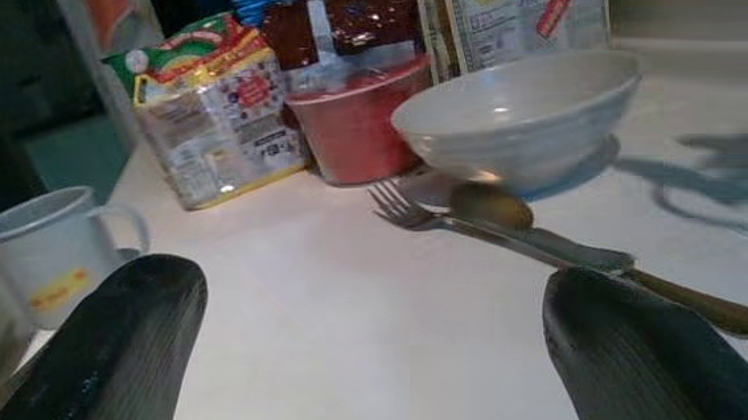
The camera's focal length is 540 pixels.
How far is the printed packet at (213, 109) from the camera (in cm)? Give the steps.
True size ≈ 13.3 cm
Endpoints: (148, 136), (282, 82)
Size in pixels = √((282 − 148)² + (136 − 82)²) = 144 px
Distance from the camera = focal length × true size / size in pixels = 540 × 13.3 / 144 = 49.9 cm
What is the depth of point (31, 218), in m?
0.392
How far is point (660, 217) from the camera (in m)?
0.280
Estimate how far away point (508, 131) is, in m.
0.292
